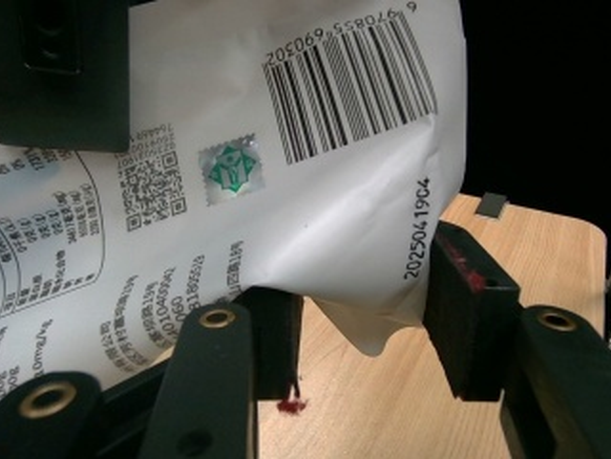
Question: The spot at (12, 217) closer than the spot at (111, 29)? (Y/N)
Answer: N

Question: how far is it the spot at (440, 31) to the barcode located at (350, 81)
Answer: The distance from the spot at (440, 31) to the barcode located at (350, 81) is 1.9 centimeters.

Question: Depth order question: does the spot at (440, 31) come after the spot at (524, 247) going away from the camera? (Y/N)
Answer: N

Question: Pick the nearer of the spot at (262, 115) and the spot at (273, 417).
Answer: In the comparison between the spot at (262, 115) and the spot at (273, 417), the closer to the camera is the spot at (262, 115).

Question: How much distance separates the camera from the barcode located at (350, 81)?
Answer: The barcode located at (350, 81) has a depth from the camera of 7.6 centimeters.

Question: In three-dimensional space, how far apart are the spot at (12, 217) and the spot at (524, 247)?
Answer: The direct distance between the spot at (12, 217) and the spot at (524, 247) works out to 32.7 centimeters.

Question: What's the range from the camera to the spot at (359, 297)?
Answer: Looking through the camera, the spot at (359, 297) is about 8.1 centimeters away.

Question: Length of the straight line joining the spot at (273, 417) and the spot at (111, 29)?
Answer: The spot at (273, 417) and the spot at (111, 29) sit about 19.3 centimeters from each other.

